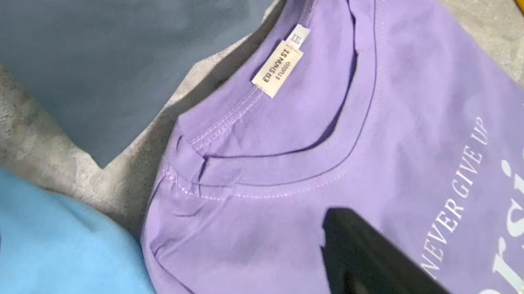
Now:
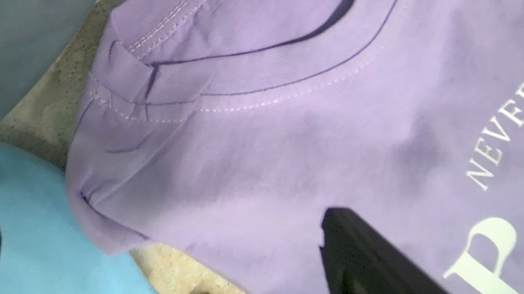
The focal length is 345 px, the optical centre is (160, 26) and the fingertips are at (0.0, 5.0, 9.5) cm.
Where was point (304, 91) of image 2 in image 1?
[305, 189]
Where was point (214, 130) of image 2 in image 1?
[245, 211]
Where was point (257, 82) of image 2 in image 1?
[273, 178]
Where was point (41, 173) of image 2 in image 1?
[118, 231]
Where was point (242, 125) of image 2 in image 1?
[264, 209]
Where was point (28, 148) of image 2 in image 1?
[106, 213]
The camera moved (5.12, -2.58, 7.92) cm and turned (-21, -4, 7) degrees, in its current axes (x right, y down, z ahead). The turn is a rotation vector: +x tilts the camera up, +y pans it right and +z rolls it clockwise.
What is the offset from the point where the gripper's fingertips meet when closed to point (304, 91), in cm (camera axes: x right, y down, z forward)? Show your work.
Match in image 1: (305, 189)
Lens distortion: small, but non-square pixels can throw off triangulation
Depth by eye: about 14.7 cm
Right of the camera: about 6.1 cm
Down from the camera: about 2.6 cm
Offset = (right, down, depth) - fingertips = (6.1, 2.6, 14.7) - (0.0, 5.0, 9.5) = (6.1, -2.4, 5.2) cm
Between the fingers? no
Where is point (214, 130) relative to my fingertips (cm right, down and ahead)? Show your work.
Match in image 1: (245, 211)
Lens distortion: small, but non-square pixels can throw off triangulation
Depth by eye: about 14.6 cm
Right of the camera: about 2.3 cm
Down from the camera: about 4.1 cm
Offset = (right, down, depth) - fingertips = (2.3, 4.1, 14.6) - (0.0, 5.0, 9.5) = (2.3, -0.9, 5.1) cm
Between the fingers? no
